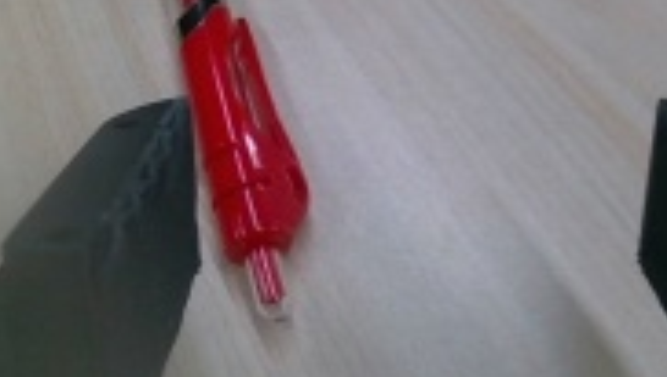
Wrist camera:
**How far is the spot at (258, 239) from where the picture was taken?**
13.0 centimeters from the camera.

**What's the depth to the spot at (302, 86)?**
Close to 15.0 centimeters.

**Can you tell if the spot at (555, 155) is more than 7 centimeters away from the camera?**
yes

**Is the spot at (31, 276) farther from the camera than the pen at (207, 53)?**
no

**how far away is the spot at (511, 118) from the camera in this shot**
It's about 14.4 centimeters away.

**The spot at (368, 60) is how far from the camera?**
15.2 centimeters, roughly.

